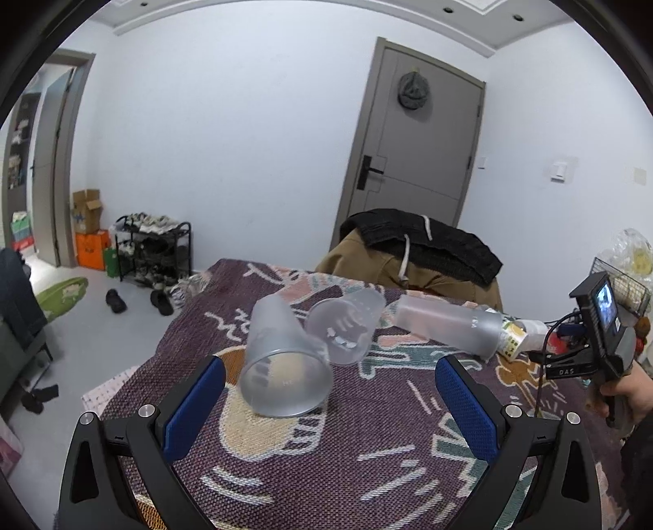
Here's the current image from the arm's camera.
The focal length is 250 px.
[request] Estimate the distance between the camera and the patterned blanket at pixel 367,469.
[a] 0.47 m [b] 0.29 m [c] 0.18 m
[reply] c
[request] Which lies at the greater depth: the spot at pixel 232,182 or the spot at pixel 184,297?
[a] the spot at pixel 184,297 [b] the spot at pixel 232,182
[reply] b
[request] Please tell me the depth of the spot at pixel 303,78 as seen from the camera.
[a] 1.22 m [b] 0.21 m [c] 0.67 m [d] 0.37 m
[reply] a
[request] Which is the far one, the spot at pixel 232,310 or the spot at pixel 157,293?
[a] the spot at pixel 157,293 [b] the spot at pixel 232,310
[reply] a
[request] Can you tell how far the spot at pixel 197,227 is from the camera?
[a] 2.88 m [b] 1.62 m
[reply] b
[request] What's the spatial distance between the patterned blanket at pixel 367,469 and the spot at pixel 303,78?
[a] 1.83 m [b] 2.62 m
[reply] a
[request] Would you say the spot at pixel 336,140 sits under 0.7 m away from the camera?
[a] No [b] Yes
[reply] a
